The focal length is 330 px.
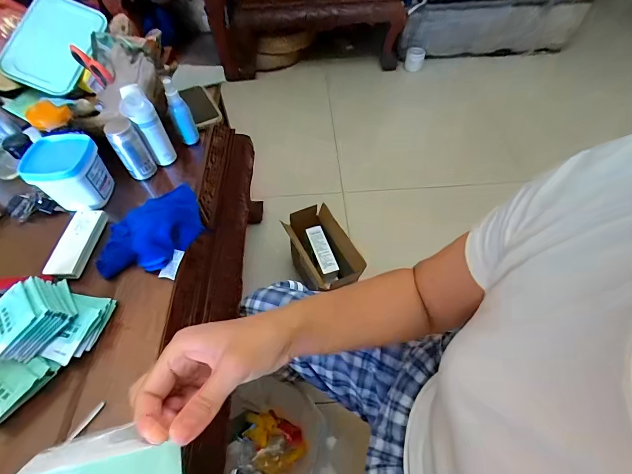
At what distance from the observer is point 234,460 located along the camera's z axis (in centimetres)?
77.4

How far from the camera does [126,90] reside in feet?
1.685

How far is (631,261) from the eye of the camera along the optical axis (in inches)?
6.93

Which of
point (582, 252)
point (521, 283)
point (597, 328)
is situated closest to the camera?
point (597, 328)

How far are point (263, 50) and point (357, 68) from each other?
0.715 m

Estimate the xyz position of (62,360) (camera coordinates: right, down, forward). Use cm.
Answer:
(-32.0, 15.6, 41.2)

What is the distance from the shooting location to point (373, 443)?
44.9cm

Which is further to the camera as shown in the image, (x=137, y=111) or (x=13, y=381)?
(x=137, y=111)

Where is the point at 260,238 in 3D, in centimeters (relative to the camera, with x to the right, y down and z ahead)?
(-27.9, 0.7, 164.1)

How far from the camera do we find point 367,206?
1.527 meters

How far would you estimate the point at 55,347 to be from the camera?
41.9cm

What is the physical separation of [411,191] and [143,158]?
3.634 feet

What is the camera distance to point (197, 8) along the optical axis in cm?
167.5

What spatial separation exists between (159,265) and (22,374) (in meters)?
0.200

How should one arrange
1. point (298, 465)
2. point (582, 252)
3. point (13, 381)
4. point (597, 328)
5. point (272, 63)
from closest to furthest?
point (597, 328), point (582, 252), point (13, 381), point (298, 465), point (272, 63)

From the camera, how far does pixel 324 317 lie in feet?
0.977

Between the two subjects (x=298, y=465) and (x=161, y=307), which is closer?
(x=161, y=307)

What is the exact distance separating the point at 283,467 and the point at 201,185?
72.0cm

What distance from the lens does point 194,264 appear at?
65.7 centimetres

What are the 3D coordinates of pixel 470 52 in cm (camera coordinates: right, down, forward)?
(96.9, -116.2, 205.1)

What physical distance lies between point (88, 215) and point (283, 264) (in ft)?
4.054

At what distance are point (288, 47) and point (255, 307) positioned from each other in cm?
179.4
